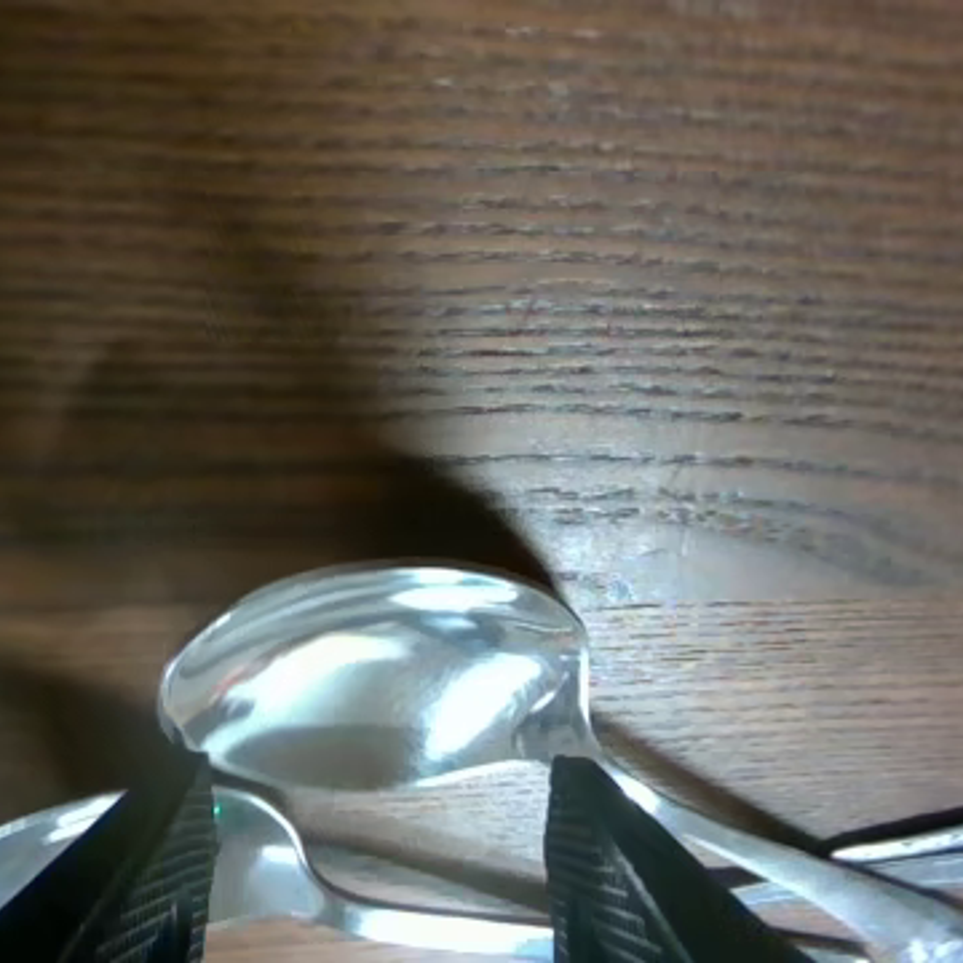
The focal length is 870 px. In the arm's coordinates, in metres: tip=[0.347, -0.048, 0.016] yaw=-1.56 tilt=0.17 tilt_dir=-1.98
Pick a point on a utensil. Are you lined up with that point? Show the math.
Utensil: at (386, 678)
Going straight down, the gripper lands at: (343, 663)
Error right in the picture ~ 0.006 m
Error up in the picture ~ -0.003 m
Picture right, in the arm's axes = (cos(yaw), sin(yaw)) = (cos(-1.56), sin(-1.56)) = (0.011, -1.000)
Picture up, in the arm's axes = (-sin(yaw), cos(yaw)) = (1.000, 0.011)
Move = error right * picture right + error up * picture up = 0.006 * (0.011, -1.000) + (-0.003) * (1.000, 0.011) = (-0.003, -0.006) m
New position = tip + move = (0.347, -0.048) + (-0.003, -0.006) = (0.344, -0.054) m
Distance to move = sqrt((-0.003)**2 + (-0.006)**2) = 0.007 m
Lined up (within 0.02 m)? 0.007 < 0.02, so yes
